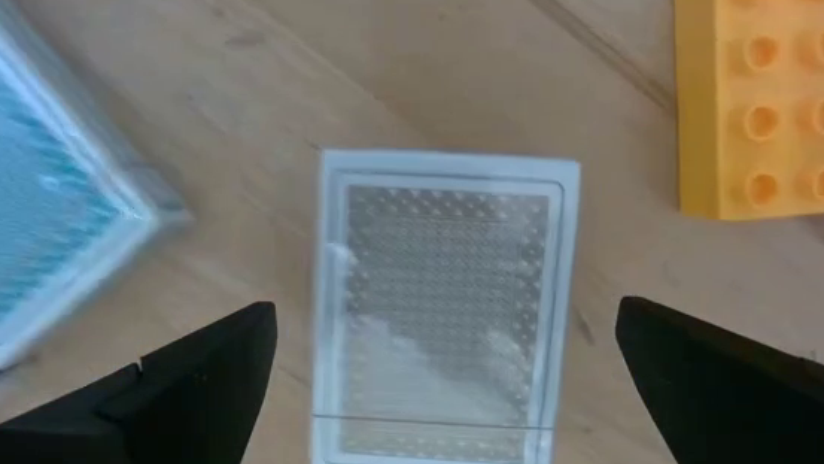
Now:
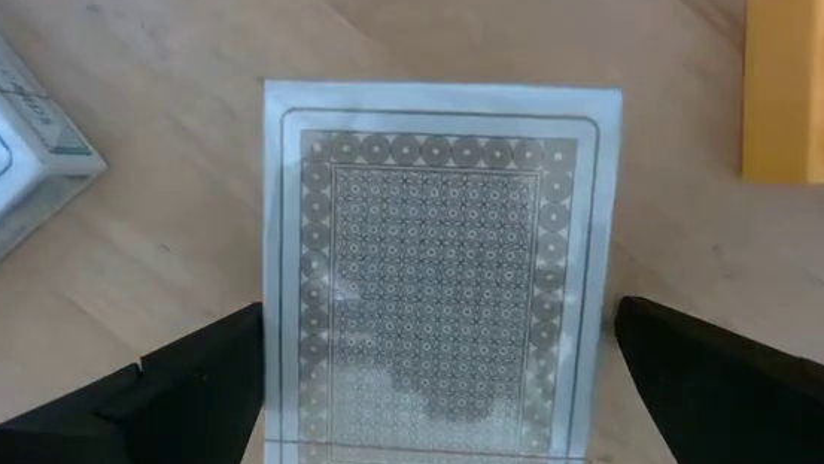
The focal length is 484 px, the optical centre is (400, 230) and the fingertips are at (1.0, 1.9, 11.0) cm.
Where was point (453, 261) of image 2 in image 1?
[459, 284]
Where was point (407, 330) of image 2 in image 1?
[424, 333]
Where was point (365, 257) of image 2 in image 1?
[394, 280]
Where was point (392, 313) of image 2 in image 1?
[414, 320]
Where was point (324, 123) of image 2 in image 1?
[365, 181]
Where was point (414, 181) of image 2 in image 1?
[432, 225]
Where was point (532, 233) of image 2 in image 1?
[516, 263]
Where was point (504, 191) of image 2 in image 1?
[496, 233]
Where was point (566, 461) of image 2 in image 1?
[539, 431]
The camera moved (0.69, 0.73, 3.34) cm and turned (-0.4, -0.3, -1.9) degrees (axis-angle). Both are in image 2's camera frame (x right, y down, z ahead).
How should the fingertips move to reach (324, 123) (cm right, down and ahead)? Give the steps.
In image 1: (365, 181)
Lens distortion: small
Corrected for the turn = (365, 181) rotated by (0.4, 0.3, 1.9) degrees = (369, 177)
Disparity in y = 177 - 123 = 54 px
Pixels from centre = 177 - 230 = -53 px
Depth = (focal length * move down - pixels from centre * move ahead) / disparity = (484 * 0.73 - (-53) * 3.34) / 54 = (353.32 - (-177.02)) / 54 = 530.34 / 54 = 9.8 cm
Right of the camera = (x - centre x) * depth / focal length = (324 - 400) * 9.8 / 484 = -1.5 cm
Down from the camera = (y - centre y) * depth / focal length = (123 - 230) * 9.8 / 484 = -2.2 cm
Offset = (right, down, depth) - fingertips = (-1.5, -2.2, 9.8) - (1.0, 1.9, 11.0) = (-2.5, -4.1, -1.2) cm
Between the fingers? no
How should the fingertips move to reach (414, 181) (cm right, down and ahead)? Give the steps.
In image 1: (432, 225)
Lens distortion: small
Corrected for the turn = (432, 225) rotated by (0.4, 0.3, 1.9) degrees = (435, 223)
Disparity in y = 223 - 181 = 42 px
Pixels from centre = 223 - 230 = -7 px
Depth = (focal length * move down - pixels from centre * move ahead) / disparity = (484 * 0.73 - (-7) * 3.34) / 42 = (353.32 - (-23.38)) / 42 = 376.7 / 42 = 9.0 cm
Right of the camera = (x - centre x) * depth / focal length = (414 - 400) * 9.0 / 484 = 0.3 cm
Down from the camera = (y - centre y) * depth / focal length = (181 - 230) * 9.0 / 484 = -0.9 cm
Offset = (right, down, depth) - fingertips = (0.3, -0.9, 9.0) - (1.0, 1.9, 11.0) = (-0.7, -2.8, -2.0) cm
Between the fingers? no
